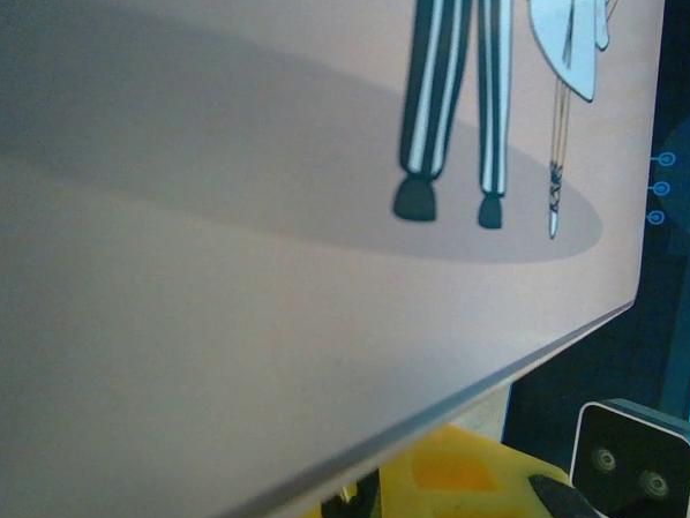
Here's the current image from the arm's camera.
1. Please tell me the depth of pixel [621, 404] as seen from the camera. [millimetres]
Maybe 182 millimetres.
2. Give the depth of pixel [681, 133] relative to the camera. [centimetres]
About 54.7 centimetres.
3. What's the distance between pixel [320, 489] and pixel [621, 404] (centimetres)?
Approximately 17.2 centimetres.
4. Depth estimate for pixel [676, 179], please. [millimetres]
About 548 millimetres.
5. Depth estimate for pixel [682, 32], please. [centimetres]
The depth is 54.9 centimetres.
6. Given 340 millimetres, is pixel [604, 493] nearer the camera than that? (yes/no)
yes
